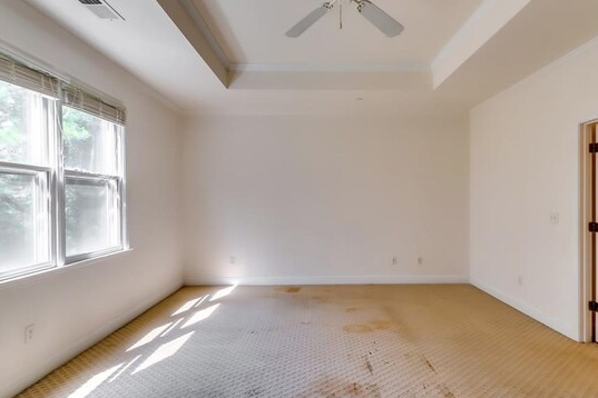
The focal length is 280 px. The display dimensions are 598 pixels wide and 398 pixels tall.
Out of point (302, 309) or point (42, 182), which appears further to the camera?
point (302, 309)

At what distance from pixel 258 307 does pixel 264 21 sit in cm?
302

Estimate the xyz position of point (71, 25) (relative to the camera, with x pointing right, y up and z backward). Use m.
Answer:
(-1.68, 1.30, -2.25)

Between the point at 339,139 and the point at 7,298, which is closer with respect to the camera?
the point at 7,298

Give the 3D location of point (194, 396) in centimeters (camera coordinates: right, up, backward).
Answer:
(-68, -131, -189)

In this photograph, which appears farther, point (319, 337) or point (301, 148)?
point (301, 148)

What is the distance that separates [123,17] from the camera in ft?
6.84

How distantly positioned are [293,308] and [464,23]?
11.1 feet

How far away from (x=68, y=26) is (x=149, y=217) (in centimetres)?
202

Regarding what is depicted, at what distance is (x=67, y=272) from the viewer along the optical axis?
234 cm

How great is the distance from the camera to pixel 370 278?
13.8 ft

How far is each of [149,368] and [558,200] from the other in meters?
3.92

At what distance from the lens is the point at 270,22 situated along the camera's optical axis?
8.25 feet

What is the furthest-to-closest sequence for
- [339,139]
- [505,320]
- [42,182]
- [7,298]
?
[339,139], [505,320], [42,182], [7,298]

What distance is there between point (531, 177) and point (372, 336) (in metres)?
2.42

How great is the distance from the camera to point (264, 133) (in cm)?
434

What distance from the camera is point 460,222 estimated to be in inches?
163

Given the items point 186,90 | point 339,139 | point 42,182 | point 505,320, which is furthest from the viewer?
point 339,139

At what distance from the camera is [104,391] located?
198 cm

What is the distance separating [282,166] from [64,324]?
2955 millimetres

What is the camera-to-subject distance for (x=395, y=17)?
2.36m

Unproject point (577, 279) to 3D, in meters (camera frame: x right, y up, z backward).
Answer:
(2.54, -0.73, -2.35)

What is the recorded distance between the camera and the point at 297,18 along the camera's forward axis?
7.96ft
